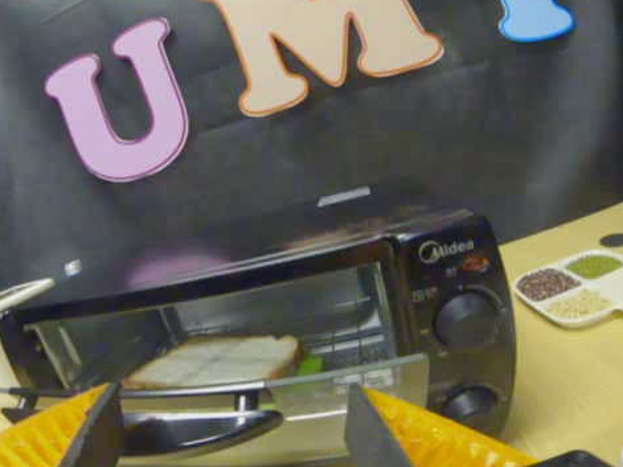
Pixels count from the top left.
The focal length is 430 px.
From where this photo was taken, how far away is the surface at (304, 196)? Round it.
28 inches.
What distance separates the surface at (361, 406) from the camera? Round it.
5 inches.
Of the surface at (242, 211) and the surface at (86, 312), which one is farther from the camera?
The surface at (242, 211).
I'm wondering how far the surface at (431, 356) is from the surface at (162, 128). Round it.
26 inches.
